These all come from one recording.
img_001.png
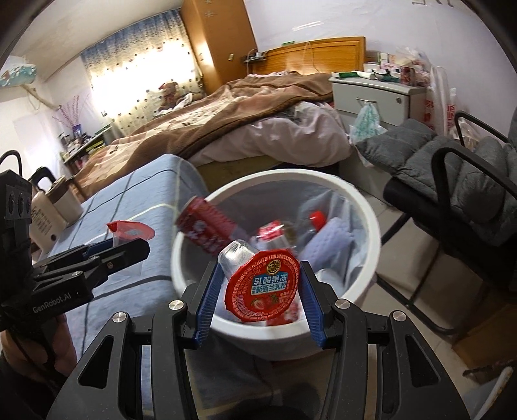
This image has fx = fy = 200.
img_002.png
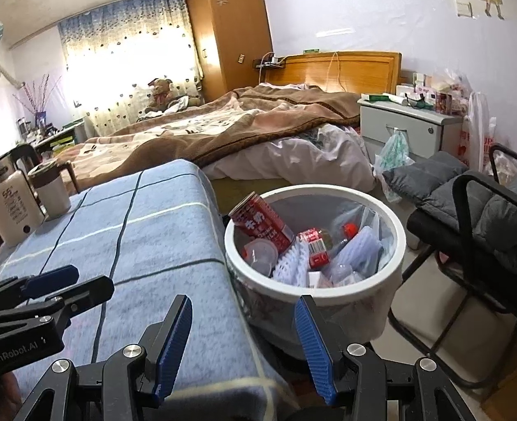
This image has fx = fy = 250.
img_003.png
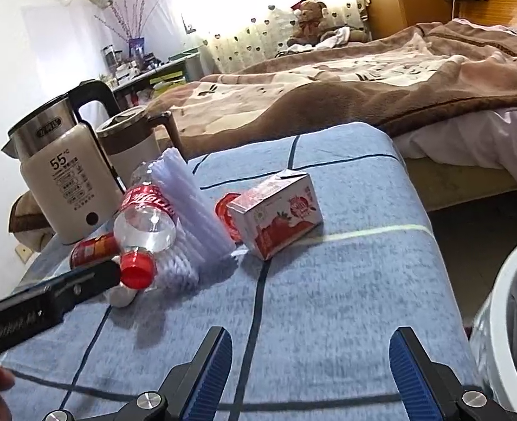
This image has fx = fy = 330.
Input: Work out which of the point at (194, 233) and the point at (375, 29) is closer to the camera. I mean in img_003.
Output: The point at (194, 233), by the look of it.
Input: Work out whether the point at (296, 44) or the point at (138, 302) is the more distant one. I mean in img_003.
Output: the point at (296, 44)
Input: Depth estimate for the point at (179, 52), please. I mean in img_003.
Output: Around 258.2 cm.
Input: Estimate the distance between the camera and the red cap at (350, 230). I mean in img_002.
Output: Estimated at 38.0 cm.
